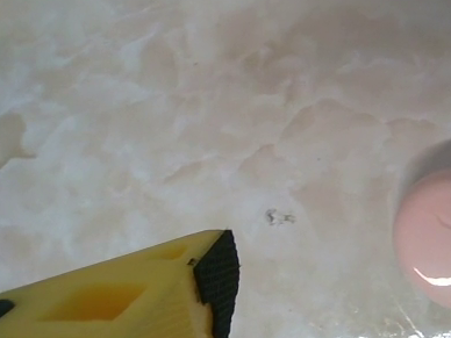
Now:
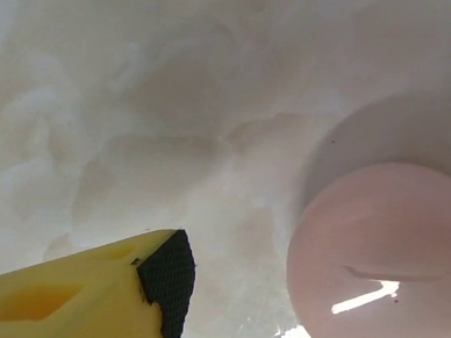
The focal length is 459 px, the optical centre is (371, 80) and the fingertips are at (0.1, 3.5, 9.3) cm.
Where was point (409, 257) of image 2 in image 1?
out of view
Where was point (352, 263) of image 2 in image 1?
[440, 216]
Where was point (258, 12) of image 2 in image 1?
[435, 58]
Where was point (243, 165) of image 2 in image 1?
[391, 142]
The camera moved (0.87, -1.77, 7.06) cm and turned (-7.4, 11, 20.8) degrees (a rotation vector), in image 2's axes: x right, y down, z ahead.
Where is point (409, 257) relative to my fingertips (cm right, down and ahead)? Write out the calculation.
Same point in image 1: out of view, so can't triangulate
Estimated depth ≈ 9.7 cm
Right of the camera = (x - centre x) * depth / focal length = (409 - 371) * 9.7 / 459 = 0.8 cm
Down from the camera = (y - centre y) * depth / focal length = (257 - 80) * 9.7 / 459 = 3.7 cm
From the fingertips = (right, down, depth) - fingertips = (0.8, 3.7, 9.7) - (0.1, 3.5, 9.3) = (0.7, 0.2, 0.4) cm
Between the fingers? yes
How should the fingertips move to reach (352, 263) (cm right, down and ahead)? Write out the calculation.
Same point in image 1: (440, 216)
Lens distortion: small
With the camera's turn undone = (440, 216) rotated by (7.4, -11, -20.8) degrees = (384, 137)
Shift in y = 137 - 263 = -126 px
Pixels from centre = 137 - 80 = 57 px
Depth = (focal length * move down - pixels from centre * move ahead) / shift = (459 * (-1.77) - 57 * 7.06) / (-126) = (-812.43 - 402.42) / (-126) = -1214.85 / (-126) = 9.6 cm
Right of the camera = (x - centre x) * depth / focal length = (352 - 371) * 9.6 / 459 = -0.4 cm
Down from the camera = (y - centre y) * depth / focal length = (263 - 80) * 9.6 / 459 = 3.8 cm
From the fingertips = (right, down, depth) - fingertips = (-0.4, 3.8, 9.6) - (0.1, 3.5, 9.3) = (-0.5, 0.3, 0.3) cm
Between the fingers? yes
